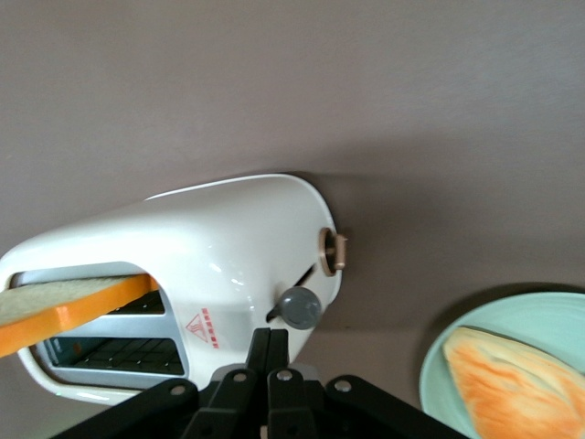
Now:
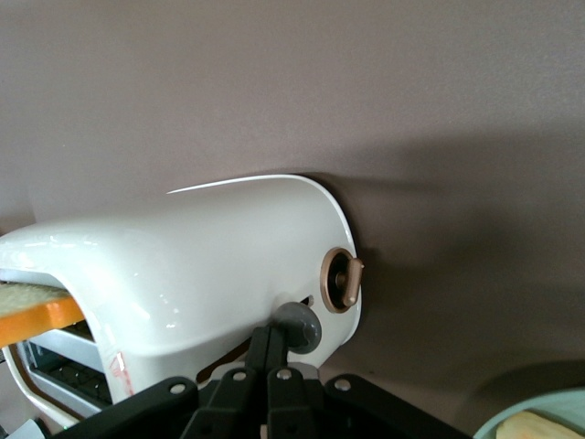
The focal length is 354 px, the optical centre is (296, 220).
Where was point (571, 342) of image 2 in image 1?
[482, 275]
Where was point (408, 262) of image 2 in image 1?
[371, 235]
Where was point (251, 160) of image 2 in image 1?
[234, 164]
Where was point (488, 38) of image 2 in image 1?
[419, 73]
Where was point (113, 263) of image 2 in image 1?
[190, 244]
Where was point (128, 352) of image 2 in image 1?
[213, 306]
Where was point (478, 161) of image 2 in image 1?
[417, 157]
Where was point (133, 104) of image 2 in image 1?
[104, 116]
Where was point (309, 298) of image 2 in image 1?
[312, 267]
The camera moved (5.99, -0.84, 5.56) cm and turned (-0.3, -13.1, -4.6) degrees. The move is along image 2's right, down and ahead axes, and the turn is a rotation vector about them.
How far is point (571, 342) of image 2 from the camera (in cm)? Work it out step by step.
In image 1: (482, 275)
Lens distortion: small
With the camera's turn undone = (482, 275) rotated by (0.3, 13.1, 4.6) degrees = (595, 303)
Shift in y = 303 - 342 = -39 px
Pixels from centre = 303 - 220 = 83 px
Depth = (focal length · move down - pixels from centre · move ahead) / shift = (354 · (-0.84) - 83 · 5.56) / (-39) = (-297.36 - 461.48) / (-39) = -758.84 / (-39) = 19.5 cm
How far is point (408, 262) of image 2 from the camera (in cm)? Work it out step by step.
In image 1: (371, 235)
Lens distortion: small
With the camera's turn undone = (371, 235) rotated by (0.3, 13.1, 4.6) degrees = (460, 244)
Shift in x = 460 - 408 = 52 px
Pixels from centre = 460 - 296 = 164 px
Depth = (focal length · move right - pixels from centre · move ahead) / shift = (354 · 5.99 - 164 · 5.56) / 52 = (2120.46 - 911.84) / 52 = 1208.62 / 52 = 23.2 cm
